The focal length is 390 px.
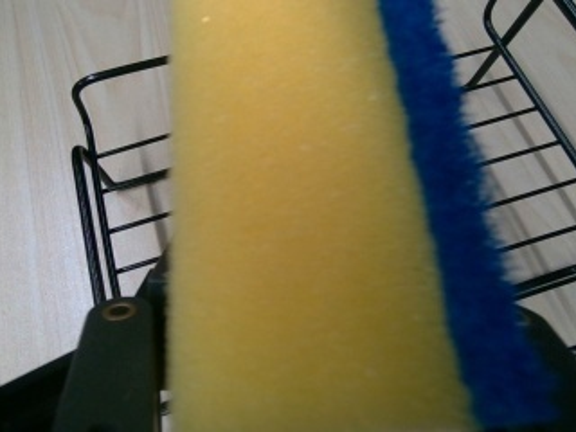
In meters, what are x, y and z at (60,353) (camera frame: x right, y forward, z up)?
(-0.101, 0.164, -0.061)

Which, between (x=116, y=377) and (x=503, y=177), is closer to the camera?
(x=116, y=377)

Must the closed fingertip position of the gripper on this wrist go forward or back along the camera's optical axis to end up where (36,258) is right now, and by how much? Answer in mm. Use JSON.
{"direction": "forward", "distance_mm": 64}

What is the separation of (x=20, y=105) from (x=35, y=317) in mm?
120

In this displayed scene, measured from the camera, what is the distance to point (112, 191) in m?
0.191

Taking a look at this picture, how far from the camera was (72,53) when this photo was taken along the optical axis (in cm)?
21.9

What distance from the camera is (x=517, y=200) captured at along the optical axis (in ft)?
0.665

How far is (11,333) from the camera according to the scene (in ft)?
0.541

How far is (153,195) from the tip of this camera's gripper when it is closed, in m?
0.103

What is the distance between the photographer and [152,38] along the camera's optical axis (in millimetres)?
225

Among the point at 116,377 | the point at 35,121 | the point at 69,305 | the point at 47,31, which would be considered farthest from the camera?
the point at 47,31

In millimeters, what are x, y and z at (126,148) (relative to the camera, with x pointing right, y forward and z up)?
(-84, 198, 35)

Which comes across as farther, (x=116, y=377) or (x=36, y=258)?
(x=36, y=258)

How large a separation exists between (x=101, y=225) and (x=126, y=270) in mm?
26

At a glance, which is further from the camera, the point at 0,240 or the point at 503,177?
the point at 503,177

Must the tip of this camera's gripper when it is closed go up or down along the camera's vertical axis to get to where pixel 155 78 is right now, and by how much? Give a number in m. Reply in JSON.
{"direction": "up", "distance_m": 0.085}

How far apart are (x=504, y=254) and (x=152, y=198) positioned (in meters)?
0.171

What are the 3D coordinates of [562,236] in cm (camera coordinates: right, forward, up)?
(13.0, 19.8, -1.0)

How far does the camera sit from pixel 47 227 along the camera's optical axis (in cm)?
18.3

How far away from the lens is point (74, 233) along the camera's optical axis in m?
0.182

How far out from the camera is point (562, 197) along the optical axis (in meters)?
0.205

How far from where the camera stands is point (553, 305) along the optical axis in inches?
7.33

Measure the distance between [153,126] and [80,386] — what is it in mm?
169

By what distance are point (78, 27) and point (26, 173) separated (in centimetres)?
9.9

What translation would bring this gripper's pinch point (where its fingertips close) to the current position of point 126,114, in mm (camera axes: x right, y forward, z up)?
(-86, 94, 62)

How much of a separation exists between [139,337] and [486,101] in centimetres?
21.9

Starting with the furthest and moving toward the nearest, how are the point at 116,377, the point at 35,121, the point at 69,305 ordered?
the point at 35,121
the point at 69,305
the point at 116,377
